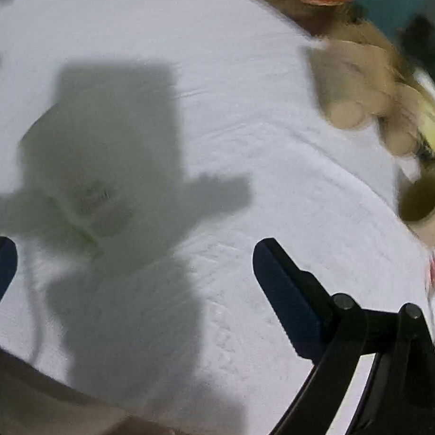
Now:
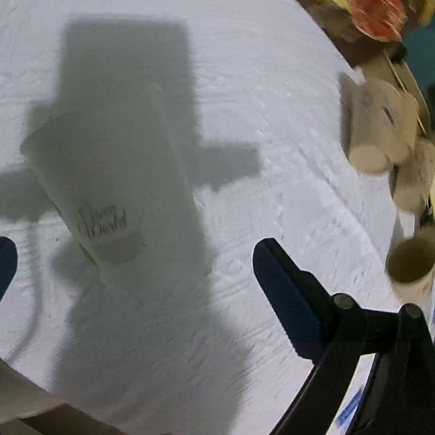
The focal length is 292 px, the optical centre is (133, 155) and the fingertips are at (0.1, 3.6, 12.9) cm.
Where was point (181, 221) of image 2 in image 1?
[175, 203]
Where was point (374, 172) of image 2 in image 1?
[356, 126]
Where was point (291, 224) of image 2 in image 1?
[285, 191]
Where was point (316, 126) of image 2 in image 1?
[289, 99]
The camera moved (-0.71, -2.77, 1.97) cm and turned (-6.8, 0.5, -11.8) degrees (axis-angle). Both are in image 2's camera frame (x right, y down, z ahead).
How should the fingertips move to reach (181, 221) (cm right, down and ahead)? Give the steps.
In image 1: (175, 203)
Lens distortion: small
Corrected for the turn = (175, 203) rotated by (6.8, -0.5, 11.8) degrees = (165, 175)
Parallax in y = 175 - 221 = -46 px
Pixels from centre = 175 - 155 = 20 px
Depth = (focal length × move down - pixels from centre × move ahead) / parallax = (292 × (-2.77) - 20 × 1.97) / (-46) = (-808.84 - 39.4) / (-46) = -848.24 / (-46) = 18.4 cm
Right of the camera ≈ 3.1 cm
Down from the camera ≈ 4.3 cm
Offset = (right, down, depth) - fingertips = (3.1, 4.3, 18.4) - (0.1, 3.6, 12.9) = (3.0, 0.7, 5.5) cm
Between the fingers? no
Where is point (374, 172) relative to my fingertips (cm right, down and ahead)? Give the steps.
In image 1: (356, 126)
Lens distortion: significant, but it mostly cancels in the depth
Corrected for the turn = (356, 126) rotated by (6.8, -0.5, 11.8) degrees = (359, 138)
Parallax in y = 138 - 172 = -34 px
Pixels from centre = 138 - 155 = -17 px
Depth = (focal length × move down - pixels from centre × move ahead) / parallax = (292 × (-2.77) - (-17) × 1.97) / (-34) = (-808.84 - (-33.49)) / (-34) = -775.35 / (-34) = 22.8 cm
Right of the camera ≈ 25.3 cm
Down from the camera ≈ 1.8 cm
Offset = (right, down, depth) - fingertips = (25.3, 1.8, 22.8) - (0.1, 3.6, 12.9) = (25.2, -1.8, 9.9) cm
Between the fingers? no
